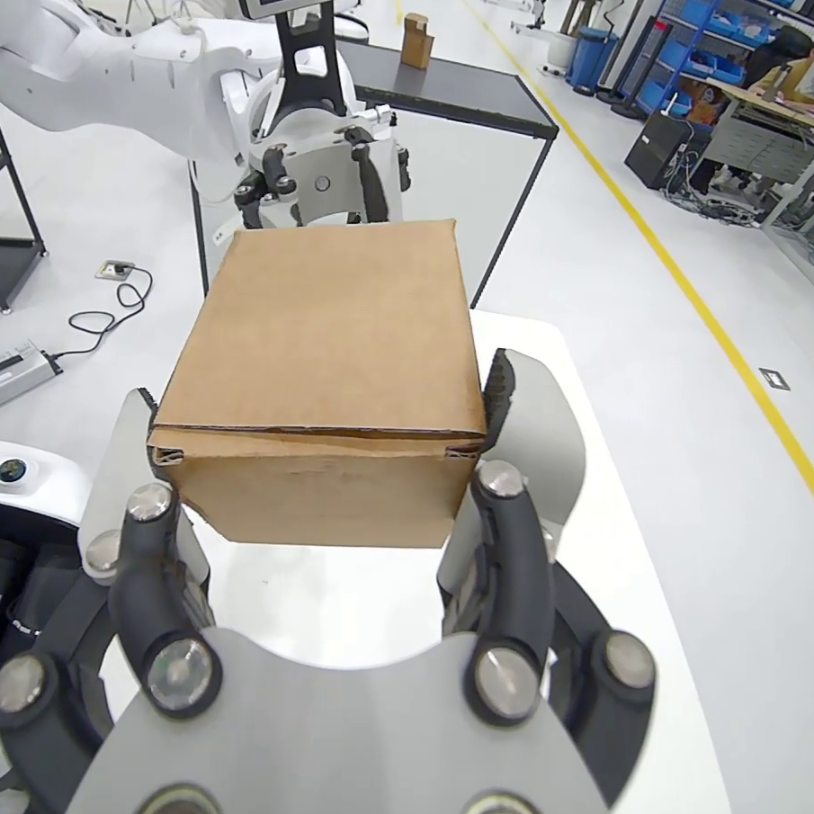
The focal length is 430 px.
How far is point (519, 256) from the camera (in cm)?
210.2
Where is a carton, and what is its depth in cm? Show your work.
Position in the image: (325, 348)
Endpoints: (168, 384), (479, 384)
Size in pixels = 479 - 168 = 311 px
Actual size ≈ 7.8 cm
Distance from the camera = focal length × actual size / size in pixels = 430 × 7.8 / 311 = 10.8 cm
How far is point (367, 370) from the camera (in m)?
0.11
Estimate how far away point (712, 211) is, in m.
2.84
